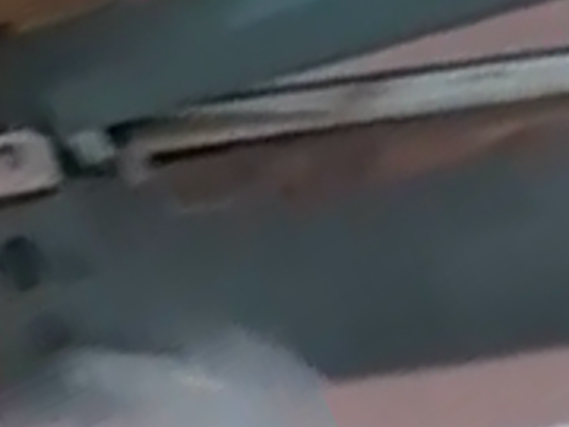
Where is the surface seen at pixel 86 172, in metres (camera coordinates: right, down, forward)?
(-0.058, -0.012, 0.558)

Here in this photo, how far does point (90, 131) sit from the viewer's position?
0.554 m

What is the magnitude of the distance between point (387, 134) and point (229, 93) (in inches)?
1.94

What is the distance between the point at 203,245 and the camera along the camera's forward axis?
1.866 feet

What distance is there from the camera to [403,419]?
0.576 meters

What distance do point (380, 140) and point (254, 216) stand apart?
0.045 meters

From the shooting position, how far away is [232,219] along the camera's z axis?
1.861 ft

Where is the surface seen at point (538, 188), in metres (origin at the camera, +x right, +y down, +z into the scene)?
(0.079, -0.008, 0.574)

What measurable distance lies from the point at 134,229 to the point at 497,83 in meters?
0.118

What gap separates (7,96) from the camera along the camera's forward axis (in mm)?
551

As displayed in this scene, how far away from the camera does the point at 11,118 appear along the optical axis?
549 millimetres

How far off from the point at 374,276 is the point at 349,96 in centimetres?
6.0

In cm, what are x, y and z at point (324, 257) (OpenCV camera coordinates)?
(1.2, 1.4, 57.3)

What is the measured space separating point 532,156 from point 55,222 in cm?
14.5

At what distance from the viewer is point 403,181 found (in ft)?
1.865

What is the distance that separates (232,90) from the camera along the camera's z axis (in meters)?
0.558

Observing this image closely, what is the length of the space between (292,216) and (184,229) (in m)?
0.032

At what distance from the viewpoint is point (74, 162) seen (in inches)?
21.89
